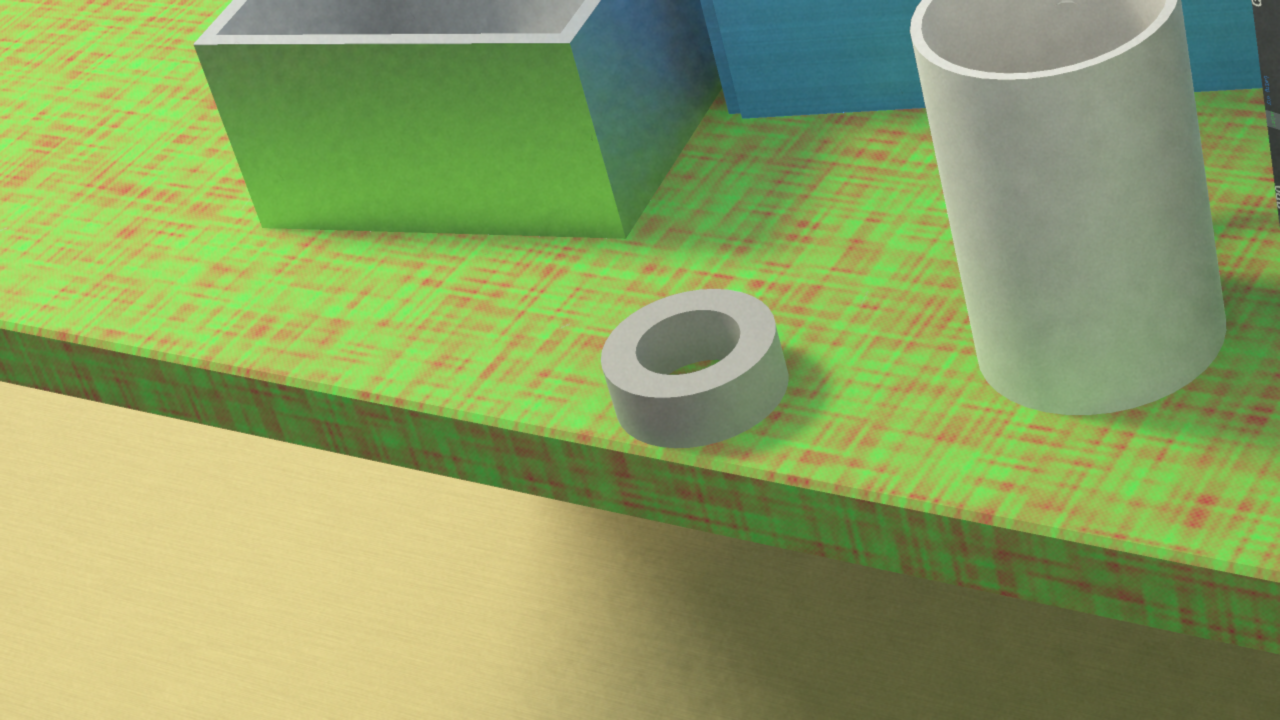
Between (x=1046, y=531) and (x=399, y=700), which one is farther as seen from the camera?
(x=399, y=700)

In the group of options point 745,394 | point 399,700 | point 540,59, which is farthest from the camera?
point 399,700

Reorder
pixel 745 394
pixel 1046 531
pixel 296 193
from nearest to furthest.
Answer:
pixel 1046 531
pixel 745 394
pixel 296 193

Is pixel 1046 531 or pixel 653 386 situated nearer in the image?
pixel 1046 531

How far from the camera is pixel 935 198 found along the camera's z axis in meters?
0.898

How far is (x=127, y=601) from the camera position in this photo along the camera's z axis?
2.003 metres

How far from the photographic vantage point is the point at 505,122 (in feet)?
2.985

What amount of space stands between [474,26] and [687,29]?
107 mm

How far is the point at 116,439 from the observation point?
2.174 m

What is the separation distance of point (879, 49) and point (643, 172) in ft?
0.292

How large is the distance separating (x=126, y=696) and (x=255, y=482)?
0.228 meters

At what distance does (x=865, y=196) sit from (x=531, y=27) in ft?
0.568

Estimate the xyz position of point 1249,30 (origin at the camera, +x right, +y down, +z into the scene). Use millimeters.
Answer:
(195, -105, 893)

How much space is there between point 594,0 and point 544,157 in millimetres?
54

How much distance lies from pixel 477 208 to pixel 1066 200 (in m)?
0.254

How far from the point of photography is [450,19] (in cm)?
103.3

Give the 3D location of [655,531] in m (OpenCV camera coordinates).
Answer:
(0.011, 0.118, 1.925)

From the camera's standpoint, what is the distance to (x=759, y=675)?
1.783 m

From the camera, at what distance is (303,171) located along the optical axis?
3.143 ft

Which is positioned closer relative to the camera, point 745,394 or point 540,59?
point 745,394

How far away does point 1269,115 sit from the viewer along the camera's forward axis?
74.9cm

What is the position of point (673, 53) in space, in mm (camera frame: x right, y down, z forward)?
(11, -104, 948)

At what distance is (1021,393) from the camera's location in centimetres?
79.8
